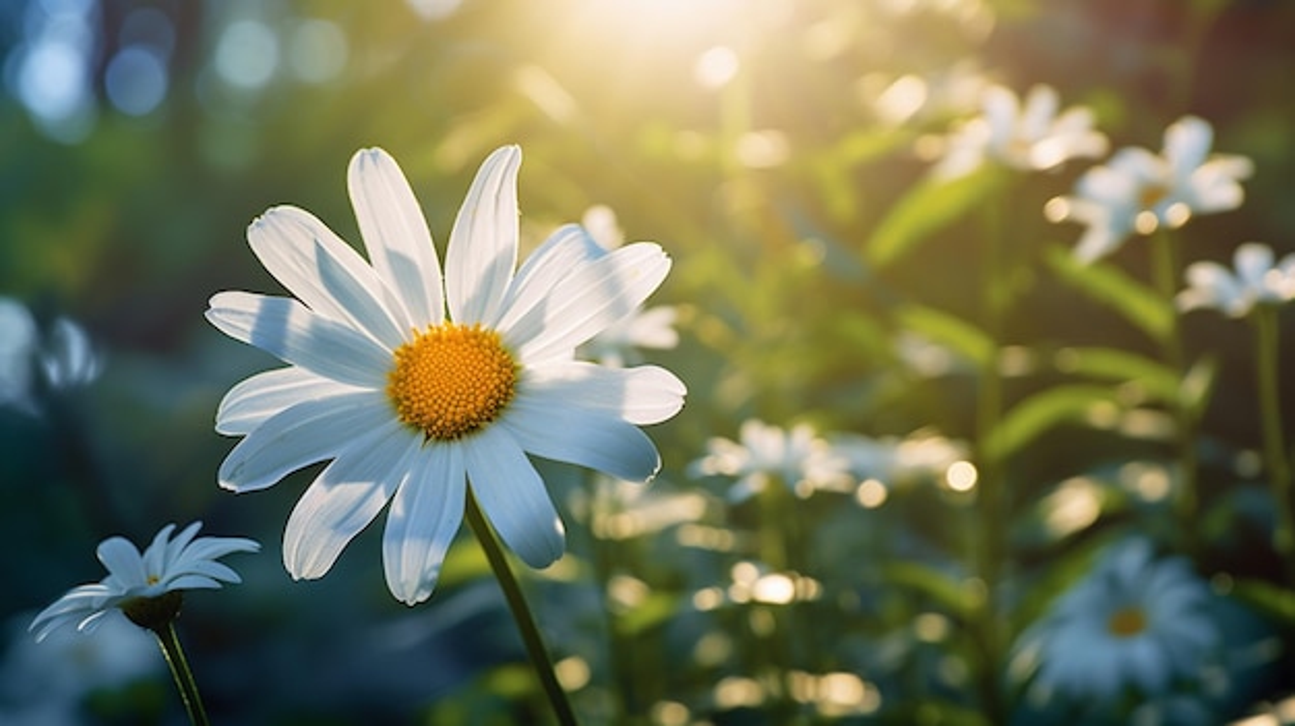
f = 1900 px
longest extent of the white petal at pixel (300, 338): 24 mm
depth of the yellow pollen disc at pixel (452, 379): 245 mm
distant one of the green leaf at pixel (929, 212), the white daisy flower at pixel (435, 375): the green leaf
